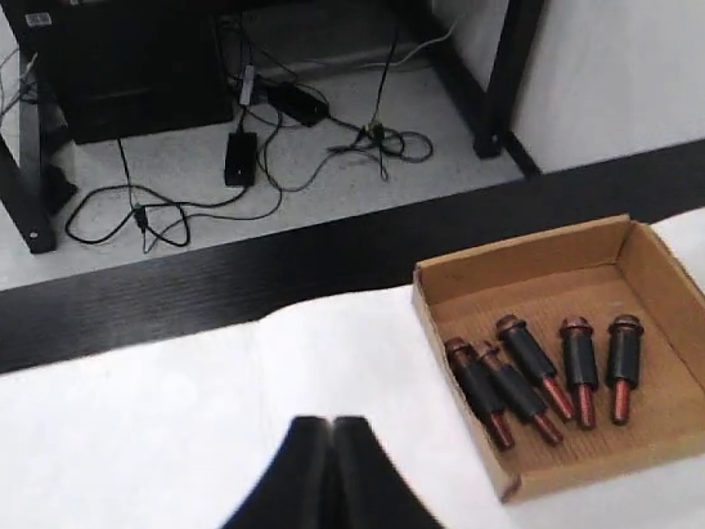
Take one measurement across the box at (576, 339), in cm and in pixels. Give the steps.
True span ≈ 16.2 cm
Endpoints: (548, 232), (613, 475)
Span in the image = √((613 − 548)² + (475 − 232)²) = 252 px
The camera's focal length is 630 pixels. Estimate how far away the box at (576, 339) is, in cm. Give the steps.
Distance = focal length × true span ÷ span in the image = 630 × 16.2 ÷ 252 = 40.5 cm
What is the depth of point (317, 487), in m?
0.09
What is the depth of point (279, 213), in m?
1.51
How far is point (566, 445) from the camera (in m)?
0.36
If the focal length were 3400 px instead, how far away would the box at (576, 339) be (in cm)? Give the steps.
Distance = focal length × true span ÷ span in the image = 3400 × 16.2 ÷ 252 = 218.6 cm
